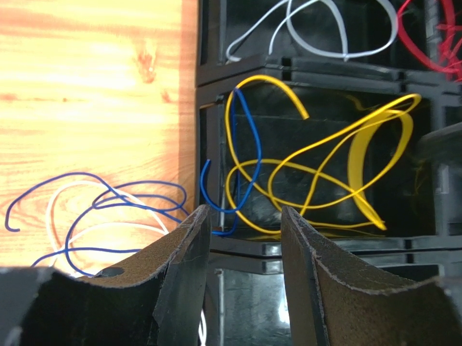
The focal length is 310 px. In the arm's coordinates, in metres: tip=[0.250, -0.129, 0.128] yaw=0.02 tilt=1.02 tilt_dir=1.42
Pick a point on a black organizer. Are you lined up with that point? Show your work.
Black organizer: at (246, 305)
Going straight down, the gripper lands at: (209, 214)
Error right in the picture ~ 0.033 m
Error up in the picture ~ -0.077 m
Picture right, in the arm's axes = (cos(yaw), sin(yaw)) = (cos(0.02), sin(0.02)) = (1.000, 0.020)
Picture up, in the arm's axes = (-sin(yaw), cos(yaw)) = (-0.020, 1.000)
Move = error right * picture right + error up * picture up = 0.033 * (1.000, 0.020) + (-0.077) * (-0.020, 1.000) = (0.035, -0.076) m
Target = tip + move = (0.250, -0.129) + (0.035, -0.076) = (0.285, -0.205) m
Length of the move = sqrt(0.035**2 + (-0.076)**2) = 0.084 m
Lined up (within 0.02 m)? 0.084 >= 0.02, so no
